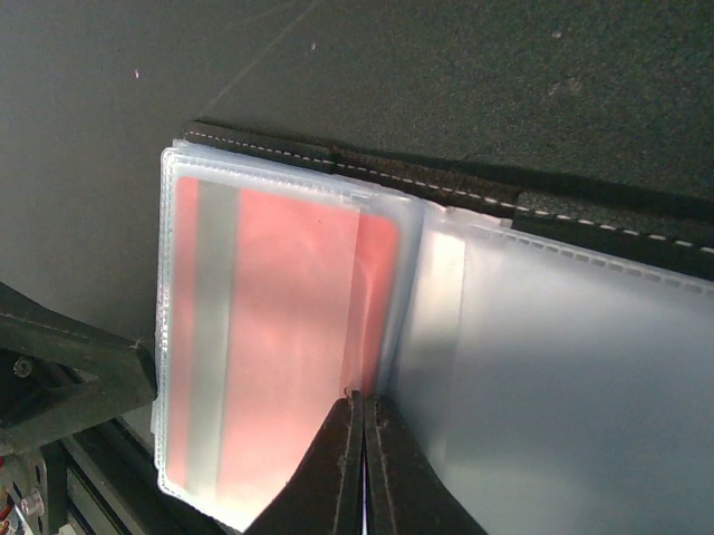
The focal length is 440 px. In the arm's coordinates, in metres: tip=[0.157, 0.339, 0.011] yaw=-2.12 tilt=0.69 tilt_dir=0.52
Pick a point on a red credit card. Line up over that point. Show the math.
Red credit card: at (279, 333)
Spot straight below the gripper: (374, 414)
Offset right in the image ≈ -0.028 m
Offset up in the image ≈ 0.015 m
Image right, in the arm's axes = (cos(yaw), sin(yaw)) = (cos(-2.12), sin(-2.12)) = (-0.522, -0.853)
Image up, in the arm's axes = (-sin(yaw), cos(yaw)) = (0.853, -0.522)
Move = offset right × image right + offset up × image up = -0.028 × (-0.522, -0.853) + 0.015 × (0.853, -0.522) = (0.027, 0.016) m
New position = tip + move = (0.157, 0.339) + (0.027, 0.016) = (0.184, 0.355) m
Length of the move = √(0.027² + 0.016²) = 0.031 m
Lined up before the move (within 0.02 m)? 0.031 ≥ 0.02, so no
